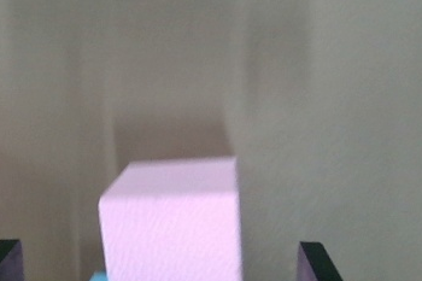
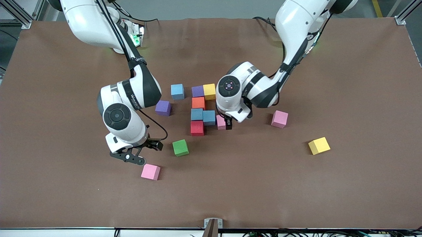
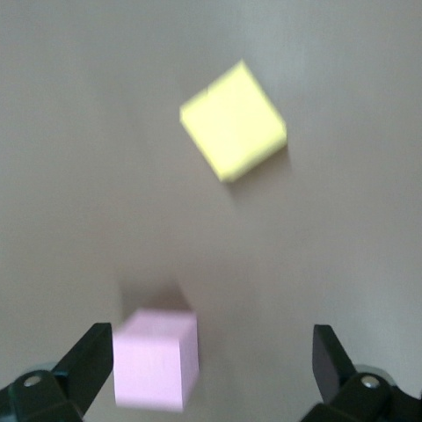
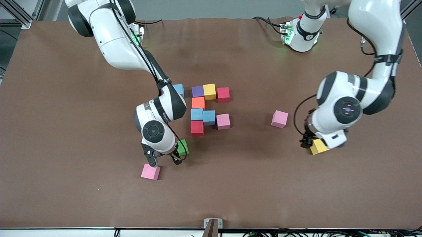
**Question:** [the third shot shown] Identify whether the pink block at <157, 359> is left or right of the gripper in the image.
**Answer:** left

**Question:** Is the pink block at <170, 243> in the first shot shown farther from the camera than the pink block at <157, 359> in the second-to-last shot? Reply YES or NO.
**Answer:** NO

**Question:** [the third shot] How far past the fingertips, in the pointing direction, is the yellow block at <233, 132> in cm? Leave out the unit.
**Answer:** 11.1

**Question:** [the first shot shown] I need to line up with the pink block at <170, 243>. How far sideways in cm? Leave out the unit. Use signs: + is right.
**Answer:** 0.2

